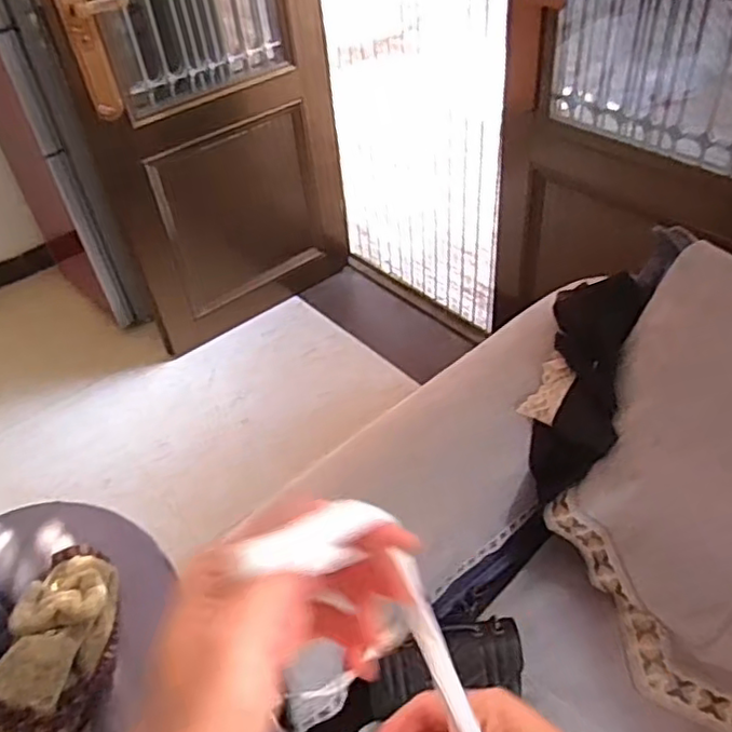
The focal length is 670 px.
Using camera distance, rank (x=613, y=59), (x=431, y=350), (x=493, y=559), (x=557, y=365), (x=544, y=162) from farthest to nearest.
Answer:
1. (x=431, y=350)
2. (x=544, y=162)
3. (x=613, y=59)
4. (x=493, y=559)
5. (x=557, y=365)

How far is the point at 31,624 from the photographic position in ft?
2.270

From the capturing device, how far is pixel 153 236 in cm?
200.6

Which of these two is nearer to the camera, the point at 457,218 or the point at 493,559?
the point at 493,559

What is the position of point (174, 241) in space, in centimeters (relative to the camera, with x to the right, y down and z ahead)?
(-58.5, -38.0, 203.3)

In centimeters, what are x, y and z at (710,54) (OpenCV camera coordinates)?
(63.4, -57.2, 122.4)

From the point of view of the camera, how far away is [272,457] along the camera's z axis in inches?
72.63

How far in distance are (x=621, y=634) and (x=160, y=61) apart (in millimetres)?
1731

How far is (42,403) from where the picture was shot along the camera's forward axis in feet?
7.680

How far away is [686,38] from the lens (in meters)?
1.245

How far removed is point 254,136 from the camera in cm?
221.9

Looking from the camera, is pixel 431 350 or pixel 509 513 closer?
pixel 509 513

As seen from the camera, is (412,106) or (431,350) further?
(431,350)

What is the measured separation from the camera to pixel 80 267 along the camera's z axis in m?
2.719

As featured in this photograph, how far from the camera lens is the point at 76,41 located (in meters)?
1.604

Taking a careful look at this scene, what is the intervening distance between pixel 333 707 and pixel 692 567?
0.537m

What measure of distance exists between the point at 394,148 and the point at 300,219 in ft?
1.429

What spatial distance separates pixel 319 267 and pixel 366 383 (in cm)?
66.1

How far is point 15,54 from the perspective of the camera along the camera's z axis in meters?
1.768

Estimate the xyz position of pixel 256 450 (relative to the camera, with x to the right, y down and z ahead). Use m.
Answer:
(-0.309, 0.239, 1.881)

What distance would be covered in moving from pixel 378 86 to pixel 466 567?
156.9cm

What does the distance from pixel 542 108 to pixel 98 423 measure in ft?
5.171

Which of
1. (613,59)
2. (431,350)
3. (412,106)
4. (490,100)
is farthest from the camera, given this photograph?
(431,350)
